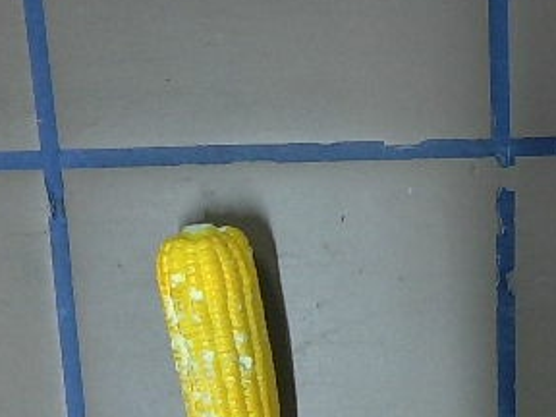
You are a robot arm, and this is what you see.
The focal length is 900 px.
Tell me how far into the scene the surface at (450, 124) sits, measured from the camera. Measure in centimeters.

46.1 centimeters.

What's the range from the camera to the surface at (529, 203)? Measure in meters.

0.460 meters.

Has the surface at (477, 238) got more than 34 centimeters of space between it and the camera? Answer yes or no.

Yes.

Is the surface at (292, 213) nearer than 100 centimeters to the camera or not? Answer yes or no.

Yes.

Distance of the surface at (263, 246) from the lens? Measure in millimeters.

486 millimeters.

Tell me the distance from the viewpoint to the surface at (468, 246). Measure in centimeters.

46.9 centimeters.

